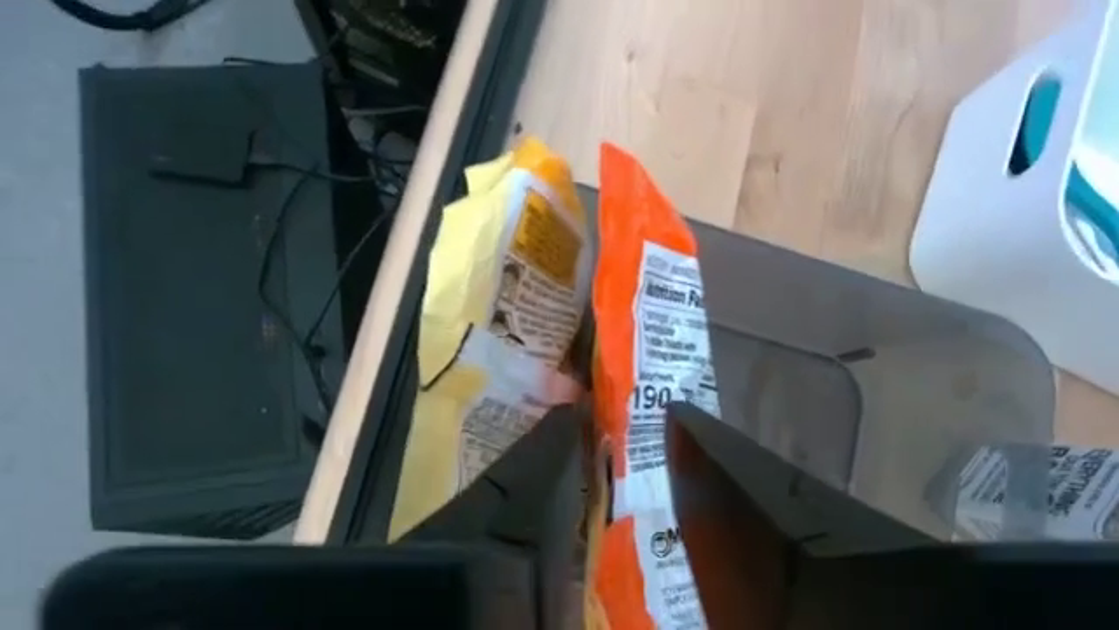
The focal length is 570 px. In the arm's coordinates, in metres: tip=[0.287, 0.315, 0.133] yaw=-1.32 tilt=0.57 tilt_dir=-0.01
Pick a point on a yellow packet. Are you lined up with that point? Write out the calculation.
Yellow packet: at (499, 300)
Where the gripper would land: (610, 420)
Gap right in the image ≈ -0.023 m
Gap up in the image ≈ 0.023 m
Image right, in the arm's axes = (cos(yaw), sin(yaw)) = (cos(-1.32), sin(-1.32)) = (0.248, -0.969)
Image up, in the arm's axes = (-sin(yaw), cos(yaw)) = (0.969, 0.248)
Move = gap right × image right + gap up × image up = -0.023 × (0.248, -0.969) + 0.023 × (0.969, 0.248) = (0.017, 0.028) m
Target = tip + move = (0.287, 0.315) + (0.017, 0.028) = (0.304, 0.343) m
Length of the move = √(0.017² + 0.028²) = 0.033 m
Lined up (within 0.02 m)? 0.033 ≥ 0.02, so no
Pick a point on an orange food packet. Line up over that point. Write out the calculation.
Orange food packet: at (646, 350)
Where the gripper would land: (610, 420)
Gap right in the image ≈ 0.010 m
Gap up in the image ≈ 0.016 m
Image right, in the arm's axes = (cos(yaw), sin(yaw)) = (cos(-1.32), sin(-1.32)) = (0.248, -0.969)
Image up, in the arm's axes = (-sin(yaw), cos(yaw)) = (0.969, 0.248)
Move = gap right × image right + gap up × image up = 0.010 × (0.248, -0.969) + 0.016 × (0.969, 0.248) = (0.018, -0.006) m
Target = tip + move = (0.287, 0.315) + (0.018, -0.006) = (0.305, 0.309) m
Length of the move = √(0.018² + (-0.006)²) = 0.019 m
Lined up already (within 0.02 m)? 0.019 < 0.02, so yes
